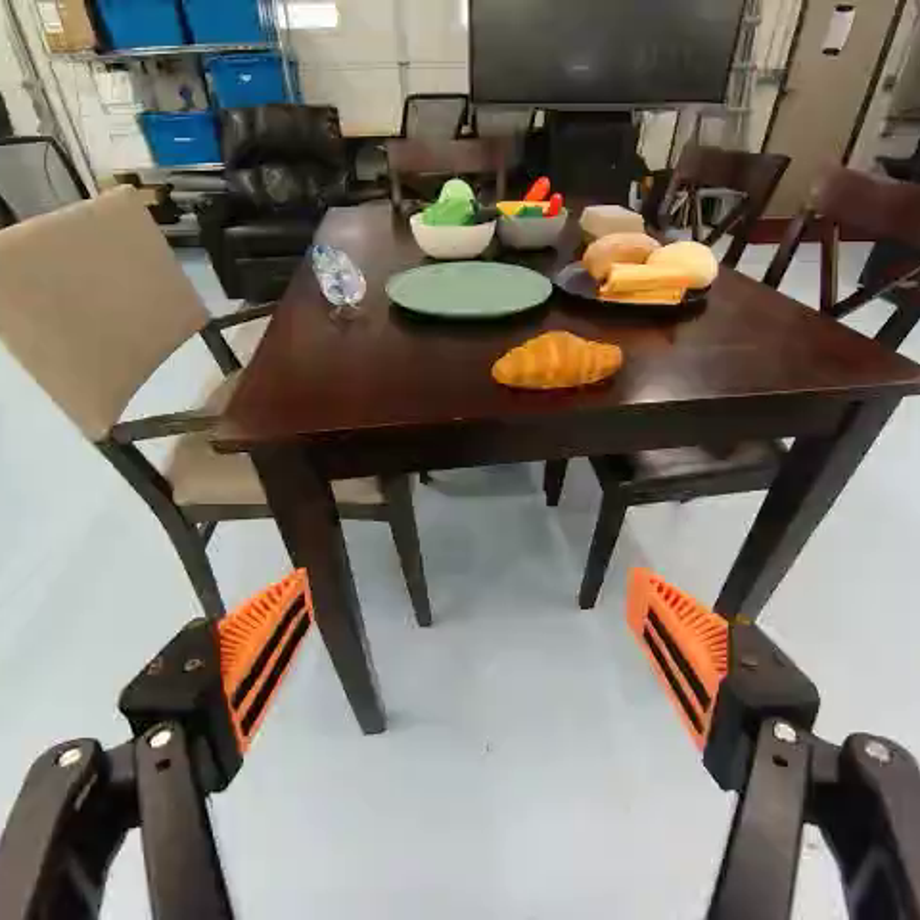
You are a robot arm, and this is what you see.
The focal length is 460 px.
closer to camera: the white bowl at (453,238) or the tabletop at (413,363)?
The tabletop

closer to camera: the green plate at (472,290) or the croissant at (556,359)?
The croissant

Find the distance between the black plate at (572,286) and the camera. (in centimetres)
74 centimetres

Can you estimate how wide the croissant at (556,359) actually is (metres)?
0.06 metres

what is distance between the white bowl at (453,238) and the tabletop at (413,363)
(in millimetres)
432 millimetres

